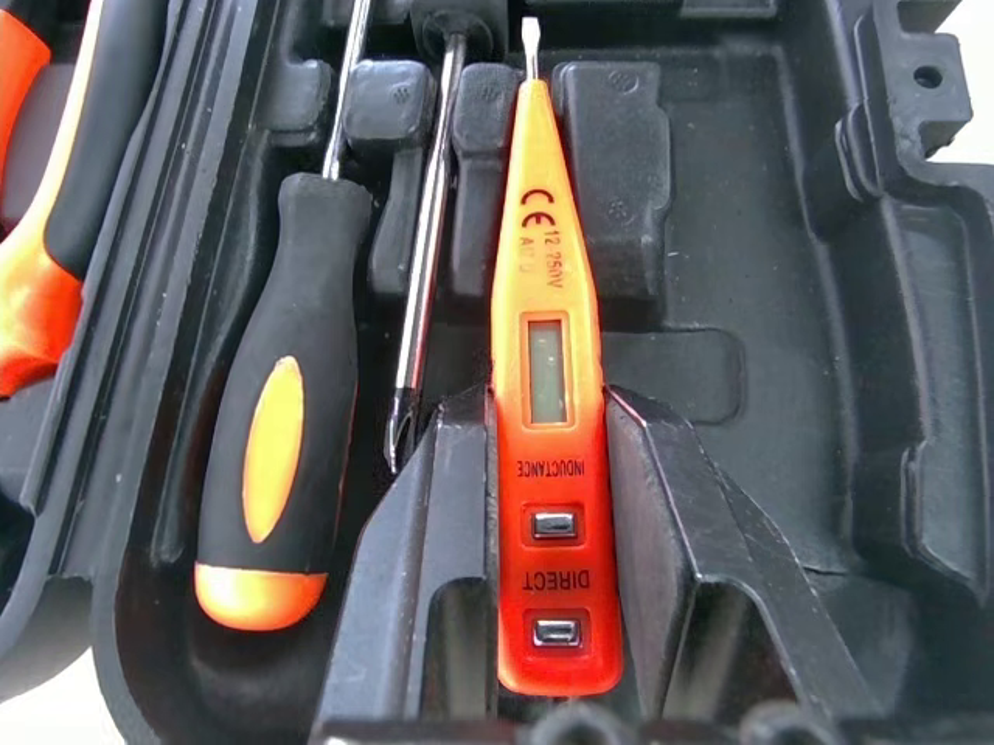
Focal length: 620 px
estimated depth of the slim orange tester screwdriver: 0.091 metres
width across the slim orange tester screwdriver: 0.016 metres
